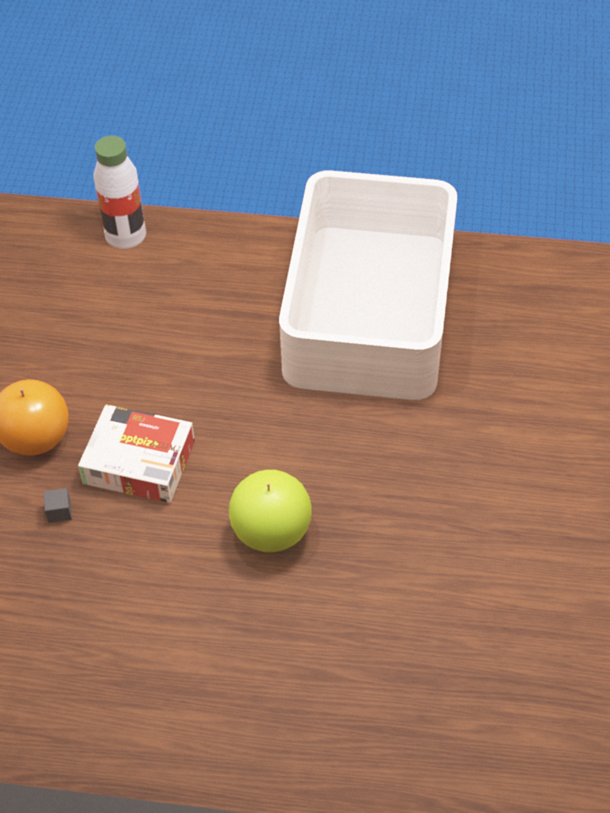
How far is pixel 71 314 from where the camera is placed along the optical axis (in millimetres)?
1363

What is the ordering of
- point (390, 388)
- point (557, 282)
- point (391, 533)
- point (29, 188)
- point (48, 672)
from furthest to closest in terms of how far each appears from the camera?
point (29, 188), point (557, 282), point (390, 388), point (391, 533), point (48, 672)

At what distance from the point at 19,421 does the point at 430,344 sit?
374mm

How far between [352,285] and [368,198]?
0.298ft

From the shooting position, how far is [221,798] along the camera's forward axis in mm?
1061

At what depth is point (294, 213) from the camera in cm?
271.8

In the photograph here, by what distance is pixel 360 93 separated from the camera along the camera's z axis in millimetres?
2931

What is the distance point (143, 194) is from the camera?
2757mm

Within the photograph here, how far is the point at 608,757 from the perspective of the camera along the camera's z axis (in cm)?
107.6

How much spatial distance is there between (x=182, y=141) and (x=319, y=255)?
1.527 m

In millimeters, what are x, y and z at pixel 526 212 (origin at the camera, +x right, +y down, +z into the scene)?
(440, -385, 2708)

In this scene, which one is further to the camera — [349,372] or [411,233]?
[411,233]

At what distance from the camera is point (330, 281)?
137.9 centimetres

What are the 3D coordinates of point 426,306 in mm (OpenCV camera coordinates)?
(120, -99, 1356)

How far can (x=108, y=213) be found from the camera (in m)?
1.378

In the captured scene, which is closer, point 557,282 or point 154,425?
point 154,425

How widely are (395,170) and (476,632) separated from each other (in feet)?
5.826
